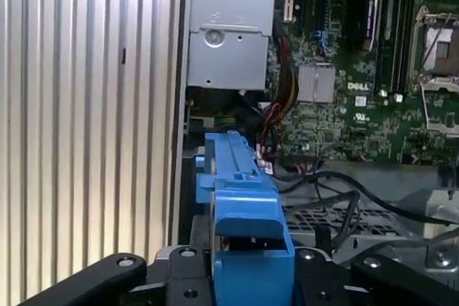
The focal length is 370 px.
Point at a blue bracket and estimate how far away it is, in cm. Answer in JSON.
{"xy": [254, 280], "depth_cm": 10.3}
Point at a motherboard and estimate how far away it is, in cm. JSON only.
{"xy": [391, 1], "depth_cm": 43.0}
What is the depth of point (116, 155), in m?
0.479
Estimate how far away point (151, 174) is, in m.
0.484
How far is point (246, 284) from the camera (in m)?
0.103
